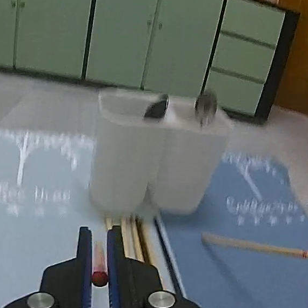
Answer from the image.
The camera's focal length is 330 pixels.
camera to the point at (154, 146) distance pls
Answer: 0.349 m
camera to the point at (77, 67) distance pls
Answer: 1.950 m
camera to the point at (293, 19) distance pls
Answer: 1.737 m
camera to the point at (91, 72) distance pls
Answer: 1.967 m
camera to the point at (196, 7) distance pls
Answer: 1.741 m
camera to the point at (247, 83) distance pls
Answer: 1.962 m
